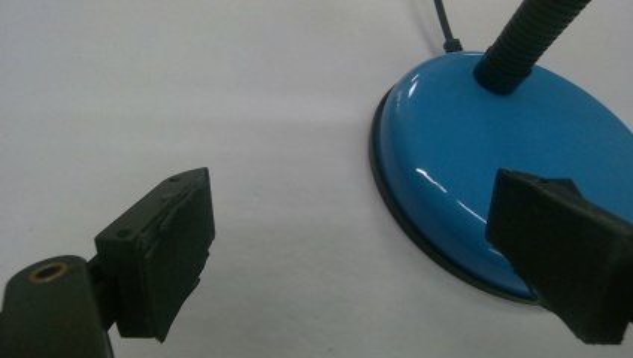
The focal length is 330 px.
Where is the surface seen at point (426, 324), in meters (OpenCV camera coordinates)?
(0.043, 0.057, 0.127)

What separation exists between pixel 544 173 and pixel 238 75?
0.535 ft

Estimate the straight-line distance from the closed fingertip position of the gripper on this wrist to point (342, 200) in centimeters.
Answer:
4.1

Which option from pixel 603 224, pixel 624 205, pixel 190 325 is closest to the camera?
pixel 603 224

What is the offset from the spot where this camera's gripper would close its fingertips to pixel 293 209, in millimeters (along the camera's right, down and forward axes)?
(-20, 12, 35)

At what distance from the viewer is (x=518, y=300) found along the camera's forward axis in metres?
0.13

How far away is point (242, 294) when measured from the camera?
0.12m

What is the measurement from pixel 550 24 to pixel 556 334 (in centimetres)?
13.1

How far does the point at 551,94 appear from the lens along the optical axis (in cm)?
17.3

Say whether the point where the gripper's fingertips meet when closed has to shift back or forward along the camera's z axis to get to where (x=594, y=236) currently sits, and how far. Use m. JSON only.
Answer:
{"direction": "back", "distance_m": 0.047}

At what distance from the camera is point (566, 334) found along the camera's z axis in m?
0.13

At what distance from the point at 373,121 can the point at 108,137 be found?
0.434ft

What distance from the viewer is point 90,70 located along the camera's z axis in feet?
0.57

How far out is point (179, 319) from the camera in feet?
0.39

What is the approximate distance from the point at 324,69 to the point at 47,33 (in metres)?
0.16

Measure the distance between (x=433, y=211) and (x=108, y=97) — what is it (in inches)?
6.66

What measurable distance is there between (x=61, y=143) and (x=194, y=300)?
100 millimetres

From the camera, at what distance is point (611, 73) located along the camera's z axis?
0.781 ft

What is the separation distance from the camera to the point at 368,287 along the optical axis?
0.434ft

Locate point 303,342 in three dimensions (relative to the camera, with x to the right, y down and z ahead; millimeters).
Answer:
(-5, 60, 119)

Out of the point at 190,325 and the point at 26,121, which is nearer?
the point at 190,325

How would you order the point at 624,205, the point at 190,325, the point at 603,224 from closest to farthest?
1. the point at 603,224
2. the point at 190,325
3. the point at 624,205

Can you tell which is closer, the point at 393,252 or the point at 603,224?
the point at 603,224

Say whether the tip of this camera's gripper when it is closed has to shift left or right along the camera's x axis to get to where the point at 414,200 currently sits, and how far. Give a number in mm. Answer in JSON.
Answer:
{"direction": "right", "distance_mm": 32}

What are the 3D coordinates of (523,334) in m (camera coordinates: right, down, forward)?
(0.083, 0.063, 0.130)

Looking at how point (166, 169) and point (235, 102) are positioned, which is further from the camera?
point (235, 102)

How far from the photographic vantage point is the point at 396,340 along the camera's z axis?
123 millimetres
